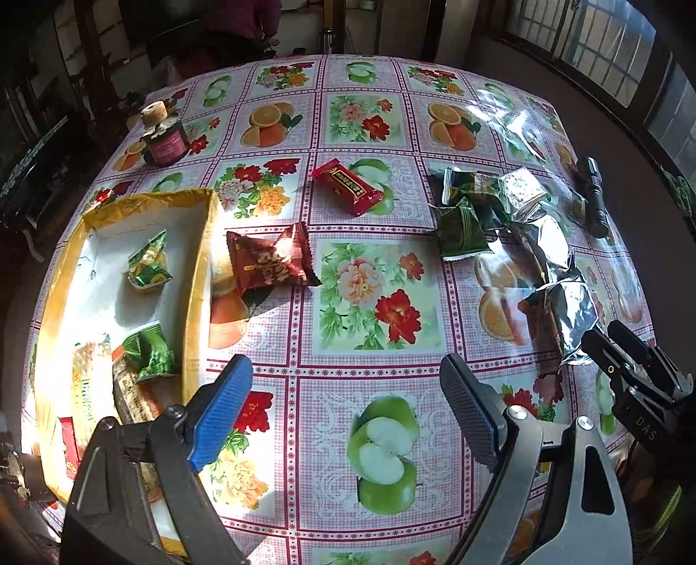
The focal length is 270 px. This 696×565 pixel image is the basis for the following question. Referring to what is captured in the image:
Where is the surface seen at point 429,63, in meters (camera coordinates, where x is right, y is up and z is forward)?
(0.151, 0.404, 0.339)

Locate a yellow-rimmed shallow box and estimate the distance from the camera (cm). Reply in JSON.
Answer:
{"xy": [196, 278], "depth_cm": 15.9}

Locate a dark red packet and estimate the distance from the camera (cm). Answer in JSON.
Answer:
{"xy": [270, 261], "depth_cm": 17.7}

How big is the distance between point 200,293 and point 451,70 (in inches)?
20.35

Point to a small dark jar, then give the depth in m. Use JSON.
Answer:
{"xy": [165, 141], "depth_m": 0.241}

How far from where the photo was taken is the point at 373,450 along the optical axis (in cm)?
15.0

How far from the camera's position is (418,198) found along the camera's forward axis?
24.5 centimetres

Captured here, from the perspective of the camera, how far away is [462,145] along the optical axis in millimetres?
280

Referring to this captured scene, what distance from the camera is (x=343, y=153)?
275 mm

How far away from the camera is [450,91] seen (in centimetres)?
30.4

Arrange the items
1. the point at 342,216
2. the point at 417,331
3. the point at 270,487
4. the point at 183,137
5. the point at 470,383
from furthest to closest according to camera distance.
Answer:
the point at 183,137, the point at 342,216, the point at 417,331, the point at 270,487, the point at 470,383

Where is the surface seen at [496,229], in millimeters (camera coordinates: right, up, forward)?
(150, 57, 231)

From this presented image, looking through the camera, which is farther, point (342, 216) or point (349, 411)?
point (342, 216)

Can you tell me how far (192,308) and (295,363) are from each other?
78mm

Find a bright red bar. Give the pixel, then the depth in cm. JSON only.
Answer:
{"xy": [348, 187], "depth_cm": 22.6}

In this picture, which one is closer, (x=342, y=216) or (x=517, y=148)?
(x=342, y=216)

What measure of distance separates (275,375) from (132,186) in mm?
320

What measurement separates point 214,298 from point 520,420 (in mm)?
208

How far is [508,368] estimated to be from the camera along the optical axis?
0.176m

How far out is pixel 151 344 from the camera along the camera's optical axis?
14.1 cm

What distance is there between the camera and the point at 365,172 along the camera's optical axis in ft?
0.849

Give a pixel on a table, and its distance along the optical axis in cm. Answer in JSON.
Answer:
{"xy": [383, 348], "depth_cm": 18.1}
